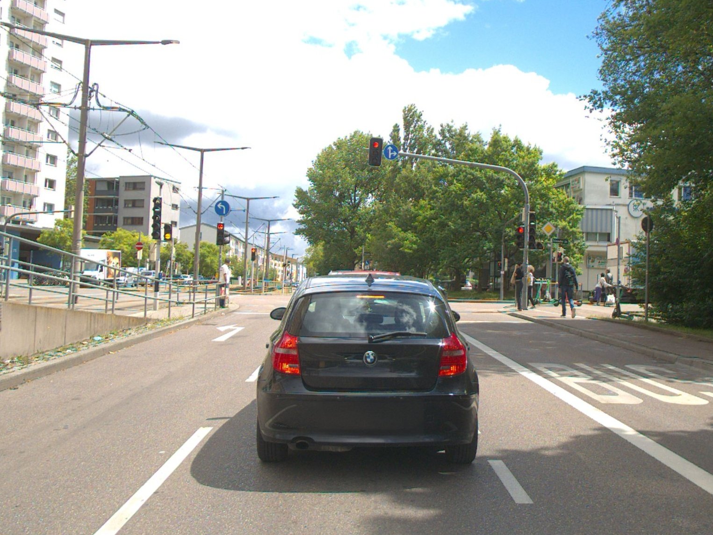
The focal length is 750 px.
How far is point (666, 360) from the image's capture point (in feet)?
43.8

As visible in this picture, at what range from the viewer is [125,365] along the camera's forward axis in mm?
11555

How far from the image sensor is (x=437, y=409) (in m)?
5.28

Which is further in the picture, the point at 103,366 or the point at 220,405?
the point at 103,366

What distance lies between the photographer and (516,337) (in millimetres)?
17515

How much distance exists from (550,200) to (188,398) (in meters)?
51.4

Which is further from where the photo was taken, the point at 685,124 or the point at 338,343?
the point at 685,124

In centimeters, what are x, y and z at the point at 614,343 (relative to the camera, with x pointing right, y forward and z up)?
(559, 1619, -158)

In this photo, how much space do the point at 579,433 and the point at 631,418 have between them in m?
1.10

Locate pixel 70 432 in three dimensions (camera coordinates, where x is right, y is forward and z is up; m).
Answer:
(-2.58, 6.92, -1.42)

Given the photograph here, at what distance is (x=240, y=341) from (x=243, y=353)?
2.07 meters

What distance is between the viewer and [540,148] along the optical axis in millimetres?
61098

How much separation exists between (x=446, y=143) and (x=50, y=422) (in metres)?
67.2

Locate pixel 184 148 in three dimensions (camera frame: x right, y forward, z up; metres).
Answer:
(-11.93, 52.92, 7.94)

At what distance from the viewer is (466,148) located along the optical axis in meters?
68.0

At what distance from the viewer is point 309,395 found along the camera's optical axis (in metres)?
5.27

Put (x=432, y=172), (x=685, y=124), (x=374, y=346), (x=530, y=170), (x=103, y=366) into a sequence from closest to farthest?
(x=374, y=346)
(x=103, y=366)
(x=685, y=124)
(x=530, y=170)
(x=432, y=172)

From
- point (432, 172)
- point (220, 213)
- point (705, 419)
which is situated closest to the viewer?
point (705, 419)

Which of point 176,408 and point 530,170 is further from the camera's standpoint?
point 530,170

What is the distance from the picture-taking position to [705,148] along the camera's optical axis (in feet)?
48.8

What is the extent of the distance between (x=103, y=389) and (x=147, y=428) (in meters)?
2.46

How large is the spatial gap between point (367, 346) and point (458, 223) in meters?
51.5

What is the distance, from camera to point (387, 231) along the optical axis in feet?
231
